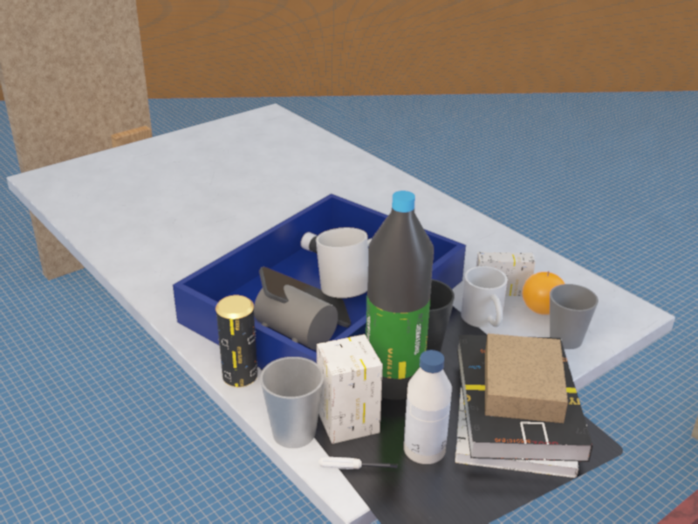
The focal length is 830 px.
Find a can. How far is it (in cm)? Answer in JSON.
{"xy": [237, 341], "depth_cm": 118.2}
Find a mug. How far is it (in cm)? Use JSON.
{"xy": [483, 300], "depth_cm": 133.6}
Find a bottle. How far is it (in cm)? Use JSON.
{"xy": [427, 410], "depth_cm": 105.8}
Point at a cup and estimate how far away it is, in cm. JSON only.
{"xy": [295, 411], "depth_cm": 108.2}
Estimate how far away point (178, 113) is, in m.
4.513
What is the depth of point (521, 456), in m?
1.091
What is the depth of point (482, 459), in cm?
110.3
